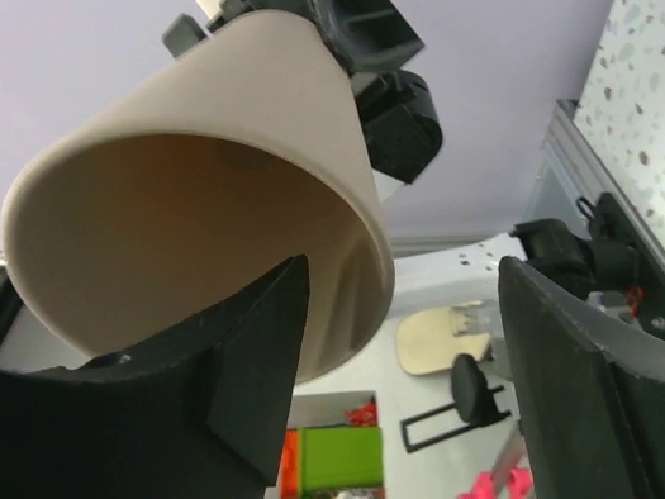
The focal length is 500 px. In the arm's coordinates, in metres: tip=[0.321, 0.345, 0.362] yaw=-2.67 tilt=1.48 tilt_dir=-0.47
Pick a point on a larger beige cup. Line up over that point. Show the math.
Larger beige cup: at (224, 170)
Where the gripper would land: (403, 262)
Gap right in the image ≈ -0.043 m
Gap up in the image ≈ 0.032 m
Image right, in the arm's axes = (cos(yaw), sin(yaw)) = (cos(-2.67), sin(-2.67)) = (-0.891, -0.454)
Image up, in the arm's axes = (-sin(yaw), cos(yaw)) = (0.454, -0.891)
Move = gap right * image right + gap up * image up = -0.043 * (-0.891, -0.454) + 0.032 * (0.454, -0.891) = (0.053, -0.009) m
Target = tip + move = (0.321, 0.345) + (0.053, -0.009) = (0.374, 0.336) m
Distance to move = sqrt(0.053^2 + (-0.009)^2) = 0.054 m
Lined up already (within 0.02 m)? 0.054 >= 0.02, so no
